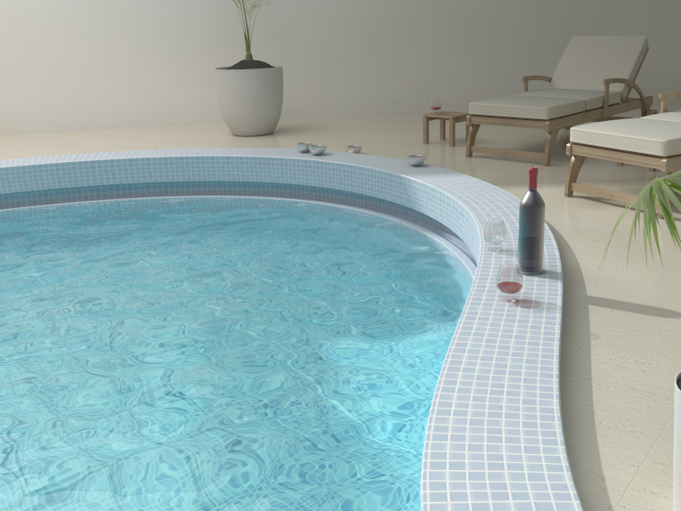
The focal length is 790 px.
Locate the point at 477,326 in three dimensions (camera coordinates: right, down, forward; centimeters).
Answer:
(47, 24, 270)

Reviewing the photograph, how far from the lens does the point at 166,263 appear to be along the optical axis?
15.4ft

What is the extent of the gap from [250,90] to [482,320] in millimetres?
5172

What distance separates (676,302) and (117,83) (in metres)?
6.77

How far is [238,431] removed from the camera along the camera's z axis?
9.10ft

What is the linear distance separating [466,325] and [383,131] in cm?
519

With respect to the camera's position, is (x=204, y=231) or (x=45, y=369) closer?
(x=45, y=369)

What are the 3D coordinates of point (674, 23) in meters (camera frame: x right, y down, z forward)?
(3.96, -2.75, 9.13)

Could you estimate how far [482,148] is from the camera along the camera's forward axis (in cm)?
609

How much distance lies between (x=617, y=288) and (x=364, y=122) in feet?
17.9

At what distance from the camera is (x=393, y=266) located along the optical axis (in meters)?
4.45

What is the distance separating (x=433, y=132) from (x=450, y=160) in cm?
151

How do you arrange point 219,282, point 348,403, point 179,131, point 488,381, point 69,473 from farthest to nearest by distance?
1. point 179,131
2. point 219,282
3. point 348,403
4. point 69,473
5. point 488,381

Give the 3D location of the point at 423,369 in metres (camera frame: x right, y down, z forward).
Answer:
(0.33, 0.46, 3.17)

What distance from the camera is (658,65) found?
9.25 m

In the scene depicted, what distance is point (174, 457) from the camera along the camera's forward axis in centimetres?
264

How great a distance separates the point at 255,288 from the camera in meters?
4.19

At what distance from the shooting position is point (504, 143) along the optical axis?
265 inches

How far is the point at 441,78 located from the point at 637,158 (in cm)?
487

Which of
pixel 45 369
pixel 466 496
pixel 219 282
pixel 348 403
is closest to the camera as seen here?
pixel 466 496

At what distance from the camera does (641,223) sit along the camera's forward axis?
415cm

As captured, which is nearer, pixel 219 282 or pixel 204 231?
pixel 219 282
